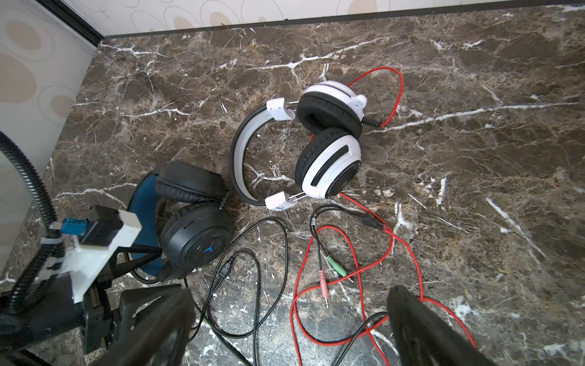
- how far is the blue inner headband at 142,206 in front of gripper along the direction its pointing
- about 25.2 centimetres
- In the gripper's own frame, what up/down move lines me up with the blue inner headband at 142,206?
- 11.9 centimetres down
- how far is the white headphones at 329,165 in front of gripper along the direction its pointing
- about 16.7 centimetres
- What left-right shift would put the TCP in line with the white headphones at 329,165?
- 4.8 centimetres right
